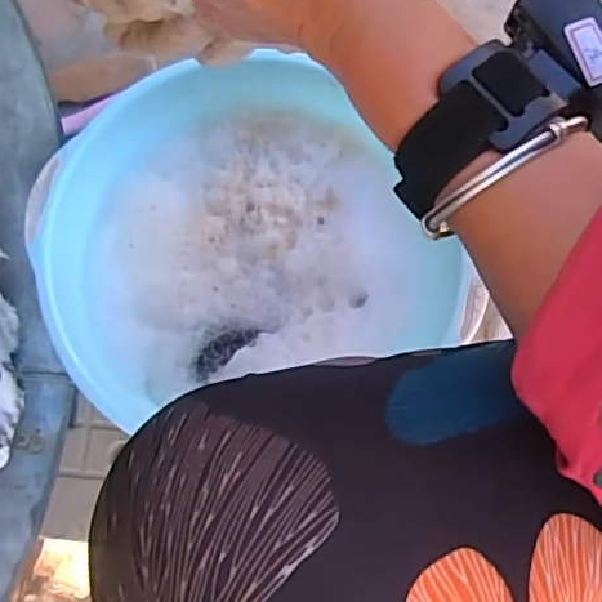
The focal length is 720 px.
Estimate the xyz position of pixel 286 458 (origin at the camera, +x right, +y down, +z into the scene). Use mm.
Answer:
(-4, 44, 199)

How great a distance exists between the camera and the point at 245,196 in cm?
63.0

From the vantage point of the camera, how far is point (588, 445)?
20.7 centimetres

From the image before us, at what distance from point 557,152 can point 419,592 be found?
0.486 ft

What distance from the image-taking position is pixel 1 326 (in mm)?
600

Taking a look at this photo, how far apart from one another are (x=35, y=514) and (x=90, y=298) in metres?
0.185

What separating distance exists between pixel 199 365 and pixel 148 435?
0.387 metres

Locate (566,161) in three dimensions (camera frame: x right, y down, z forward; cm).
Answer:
(9.0, -4.7, 24.0)

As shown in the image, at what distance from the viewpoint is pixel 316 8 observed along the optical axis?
0.861 feet

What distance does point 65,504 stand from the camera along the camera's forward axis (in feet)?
2.195

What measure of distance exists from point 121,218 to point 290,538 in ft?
1.525

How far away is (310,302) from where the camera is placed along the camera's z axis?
61.6cm

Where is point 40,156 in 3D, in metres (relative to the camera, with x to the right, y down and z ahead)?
(-0.219, -0.121, 0.618)

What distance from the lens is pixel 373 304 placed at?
60.9cm

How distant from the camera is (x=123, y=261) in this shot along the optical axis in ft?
1.973

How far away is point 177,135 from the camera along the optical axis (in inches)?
24.94

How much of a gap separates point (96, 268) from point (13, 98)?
15.2 centimetres
